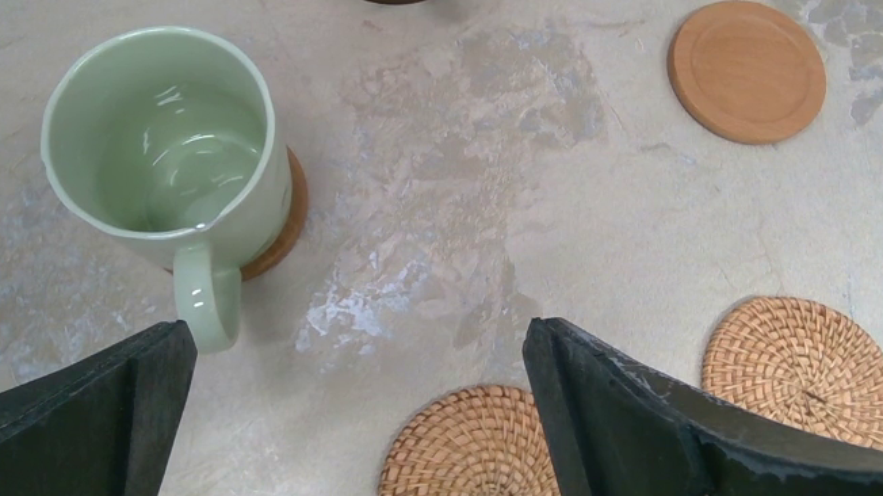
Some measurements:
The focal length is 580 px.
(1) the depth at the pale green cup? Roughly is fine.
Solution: 282 mm.
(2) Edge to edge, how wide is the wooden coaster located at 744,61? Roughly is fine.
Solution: 92 mm.
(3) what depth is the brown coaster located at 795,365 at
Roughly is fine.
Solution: 290 mm.
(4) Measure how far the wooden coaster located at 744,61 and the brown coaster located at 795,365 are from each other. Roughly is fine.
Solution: 171 mm.
